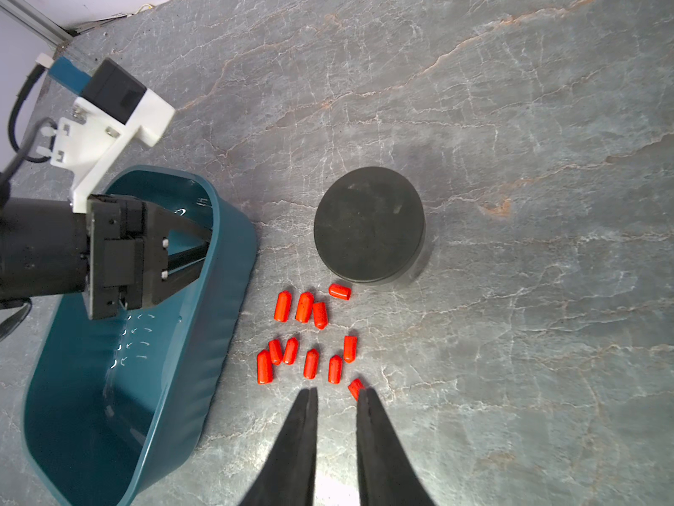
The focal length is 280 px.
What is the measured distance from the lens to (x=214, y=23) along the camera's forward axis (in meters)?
0.368

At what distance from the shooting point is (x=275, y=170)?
0.280 m

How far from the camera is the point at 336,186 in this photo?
0.183 meters

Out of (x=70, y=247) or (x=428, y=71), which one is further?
(x=428, y=71)

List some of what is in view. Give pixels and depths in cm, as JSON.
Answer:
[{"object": "black round canister", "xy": [368, 223], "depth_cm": 17.0}, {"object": "teal storage box", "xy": [225, 298], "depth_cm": 22.8}]

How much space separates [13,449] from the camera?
339 mm

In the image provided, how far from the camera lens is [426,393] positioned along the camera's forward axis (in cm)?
19.4

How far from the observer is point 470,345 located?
0.190 m

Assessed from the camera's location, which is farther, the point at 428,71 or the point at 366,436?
the point at 428,71

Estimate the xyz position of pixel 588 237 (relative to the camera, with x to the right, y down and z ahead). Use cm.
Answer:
(15.7, -0.9, 17.8)

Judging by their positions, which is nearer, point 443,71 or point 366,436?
point 366,436

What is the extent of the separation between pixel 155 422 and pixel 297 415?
6.58 inches

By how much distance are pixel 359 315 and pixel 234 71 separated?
12.06 inches

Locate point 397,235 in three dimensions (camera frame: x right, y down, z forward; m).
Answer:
(0.035, -0.010, 0.162)

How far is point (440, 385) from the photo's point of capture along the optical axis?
0.192 m

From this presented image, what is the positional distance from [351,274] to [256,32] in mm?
325

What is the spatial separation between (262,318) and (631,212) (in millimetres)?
268

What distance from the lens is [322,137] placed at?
26.7cm
